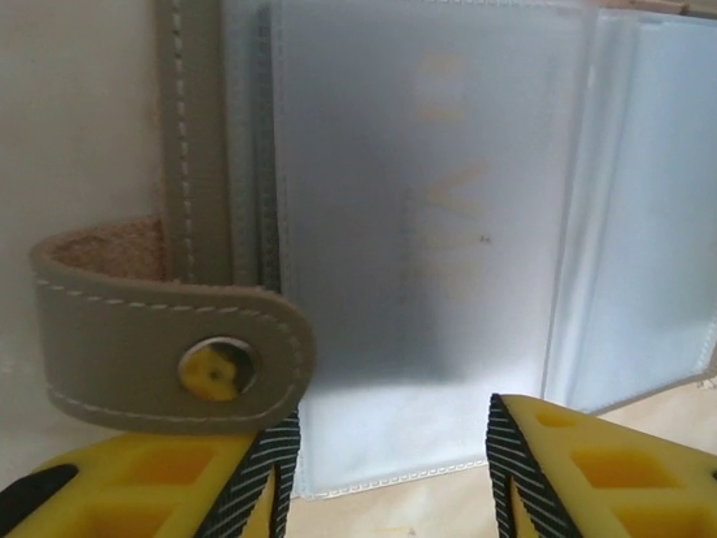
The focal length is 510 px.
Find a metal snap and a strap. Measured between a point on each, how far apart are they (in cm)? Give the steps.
Metal snap: at (218, 369), depth ≈ 6.7 cm
Strap: at (148, 352), depth ≈ 6.6 cm
Gap across the image ≈ 0.9 cm
Depth gap = 6.7 - 6.6 = 0.1 cm
Distance = √(gap across the image² + depth gap²) = √(0.9² + 0.1²) = 0.9 cm
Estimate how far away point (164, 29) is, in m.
0.073
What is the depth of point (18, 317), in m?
0.077
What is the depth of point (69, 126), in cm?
7.2
